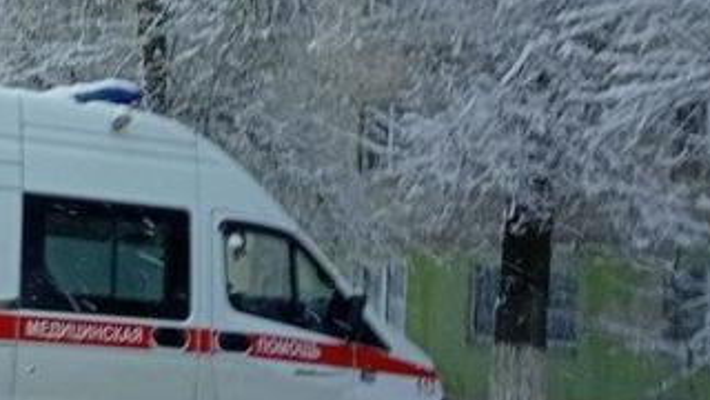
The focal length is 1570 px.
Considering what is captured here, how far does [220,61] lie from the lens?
1503cm

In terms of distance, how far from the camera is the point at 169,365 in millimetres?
10367

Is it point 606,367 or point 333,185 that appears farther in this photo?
point 606,367

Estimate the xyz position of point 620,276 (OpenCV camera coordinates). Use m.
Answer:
(3.60, 1.04, 21.76)

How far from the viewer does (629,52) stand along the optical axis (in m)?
12.4

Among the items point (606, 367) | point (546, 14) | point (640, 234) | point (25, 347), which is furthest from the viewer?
point (606, 367)

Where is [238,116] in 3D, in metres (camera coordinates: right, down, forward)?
(-1.16, -0.83, 15.60)

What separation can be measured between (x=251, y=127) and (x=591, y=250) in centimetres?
461

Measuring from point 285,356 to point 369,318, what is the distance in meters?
0.74

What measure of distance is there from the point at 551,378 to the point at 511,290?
693 centimetres

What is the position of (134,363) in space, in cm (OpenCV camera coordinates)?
(-145, 107, 1024)

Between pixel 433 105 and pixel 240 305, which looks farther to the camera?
pixel 433 105

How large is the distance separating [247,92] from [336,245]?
2.57 meters

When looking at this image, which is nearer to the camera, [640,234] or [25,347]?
[25,347]

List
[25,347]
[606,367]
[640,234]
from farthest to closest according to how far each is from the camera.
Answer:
[606,367], [640,234], [25,347]

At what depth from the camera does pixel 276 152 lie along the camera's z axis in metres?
16.2

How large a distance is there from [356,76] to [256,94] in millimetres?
1272

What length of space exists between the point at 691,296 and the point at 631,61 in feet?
24.1

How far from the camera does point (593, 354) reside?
22.6 meters

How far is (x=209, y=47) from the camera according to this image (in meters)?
14.8

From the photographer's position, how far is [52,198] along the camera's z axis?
10096mm

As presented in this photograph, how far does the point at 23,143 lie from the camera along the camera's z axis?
33.1ft

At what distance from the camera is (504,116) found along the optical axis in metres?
14.2
